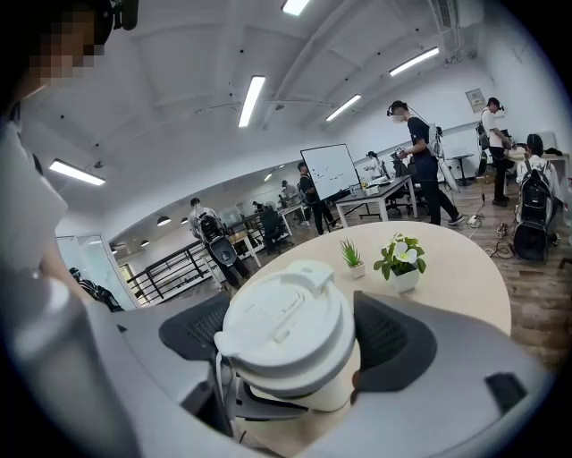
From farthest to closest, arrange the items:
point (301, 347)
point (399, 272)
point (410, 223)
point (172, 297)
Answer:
point (172, 297)
point (410, 223)
point (399, 272)
point (301, 347)

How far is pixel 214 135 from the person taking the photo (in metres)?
2.773

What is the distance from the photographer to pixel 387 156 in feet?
11.283

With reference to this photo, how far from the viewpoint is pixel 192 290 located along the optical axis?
2.678 meters

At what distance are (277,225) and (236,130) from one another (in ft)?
9.089

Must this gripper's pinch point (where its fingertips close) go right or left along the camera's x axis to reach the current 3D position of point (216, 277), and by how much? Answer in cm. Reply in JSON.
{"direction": "left", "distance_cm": 139.3}

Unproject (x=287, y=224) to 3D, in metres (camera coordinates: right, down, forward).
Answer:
(-0.045, -0.059, 3.660)

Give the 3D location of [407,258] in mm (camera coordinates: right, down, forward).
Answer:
(246, 64, 226)

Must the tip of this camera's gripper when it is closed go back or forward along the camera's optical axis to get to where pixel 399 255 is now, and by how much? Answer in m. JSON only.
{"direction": "forward", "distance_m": 0.129}

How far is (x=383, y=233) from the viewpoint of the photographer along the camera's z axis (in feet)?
1.927

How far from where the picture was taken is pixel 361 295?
0.071 metres

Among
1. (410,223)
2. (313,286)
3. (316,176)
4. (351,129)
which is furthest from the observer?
(351,129)

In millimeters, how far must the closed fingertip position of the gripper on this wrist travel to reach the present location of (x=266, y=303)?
32

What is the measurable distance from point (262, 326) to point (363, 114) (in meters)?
5.523

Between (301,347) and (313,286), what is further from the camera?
(313,286)

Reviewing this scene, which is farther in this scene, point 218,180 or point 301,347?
point 218,180

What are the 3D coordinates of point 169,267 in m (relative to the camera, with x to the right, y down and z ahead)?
(-3.277, 1.093, 2.916)

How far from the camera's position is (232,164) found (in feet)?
10.026

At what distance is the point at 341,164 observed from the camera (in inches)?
90.40

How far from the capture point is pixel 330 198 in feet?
7.192

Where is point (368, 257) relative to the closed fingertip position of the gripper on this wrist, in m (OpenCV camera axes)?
(0.316, 0.064, 0.368)

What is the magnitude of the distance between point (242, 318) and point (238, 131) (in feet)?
13.478

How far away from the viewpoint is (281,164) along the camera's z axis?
11.769 ft

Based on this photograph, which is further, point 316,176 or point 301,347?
point 316,176

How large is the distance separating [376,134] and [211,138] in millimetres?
4823

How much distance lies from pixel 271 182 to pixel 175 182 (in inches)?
106.69

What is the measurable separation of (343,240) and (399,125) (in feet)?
15.079
